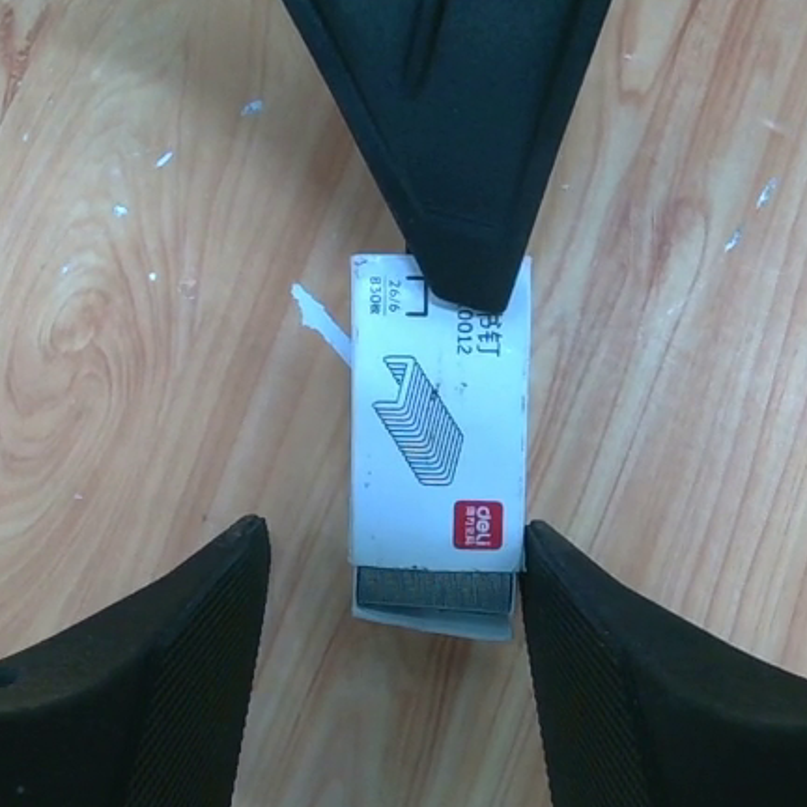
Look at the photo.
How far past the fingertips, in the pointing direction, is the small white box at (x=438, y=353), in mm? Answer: 17 mm from the fingertips.
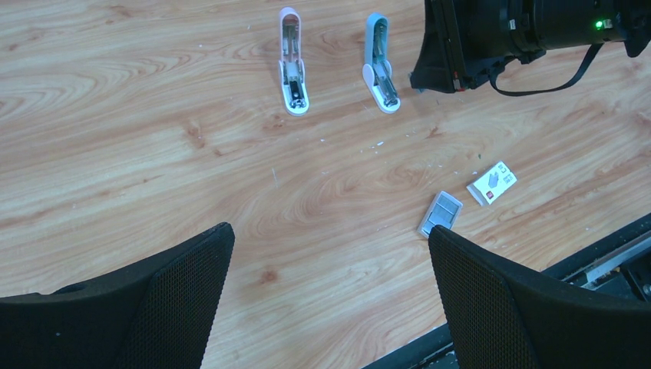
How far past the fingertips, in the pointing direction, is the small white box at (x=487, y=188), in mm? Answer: 170 mm from the fingertips.
